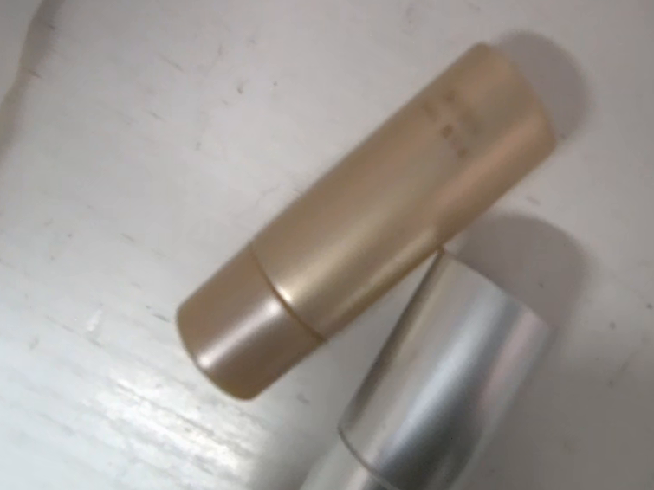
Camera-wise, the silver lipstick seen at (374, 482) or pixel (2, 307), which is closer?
The silver lipstick seen at (374, 482).
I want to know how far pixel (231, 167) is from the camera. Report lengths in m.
Around 0.107 metres.
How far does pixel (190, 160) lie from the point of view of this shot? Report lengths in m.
0.108 metres.
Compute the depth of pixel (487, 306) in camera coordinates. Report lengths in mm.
85 millimetres, roughly.
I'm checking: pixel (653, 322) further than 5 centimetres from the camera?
yes
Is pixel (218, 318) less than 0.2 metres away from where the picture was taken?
yes
